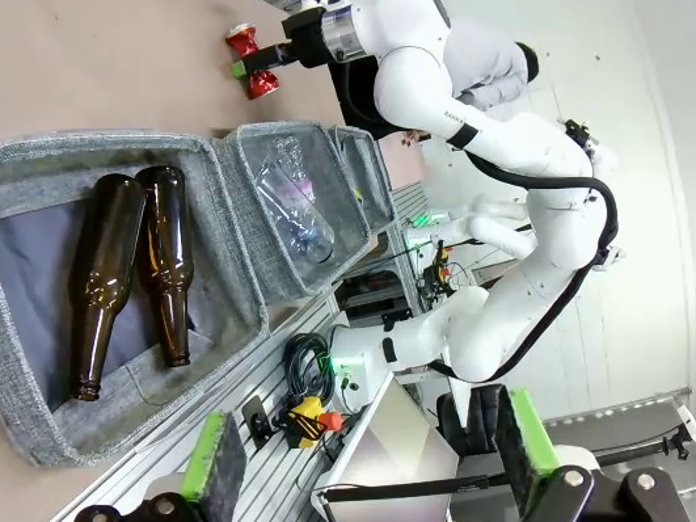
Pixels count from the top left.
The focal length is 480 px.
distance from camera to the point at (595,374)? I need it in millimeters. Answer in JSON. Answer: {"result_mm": 3581}
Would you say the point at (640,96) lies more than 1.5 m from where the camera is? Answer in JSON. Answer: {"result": true}
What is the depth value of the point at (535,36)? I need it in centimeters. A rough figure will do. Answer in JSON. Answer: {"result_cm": 295}
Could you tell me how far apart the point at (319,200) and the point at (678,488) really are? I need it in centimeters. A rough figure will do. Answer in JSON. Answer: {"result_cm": 344}
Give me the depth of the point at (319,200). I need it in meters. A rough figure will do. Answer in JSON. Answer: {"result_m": 0.81}
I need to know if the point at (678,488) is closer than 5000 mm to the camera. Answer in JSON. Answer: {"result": true}
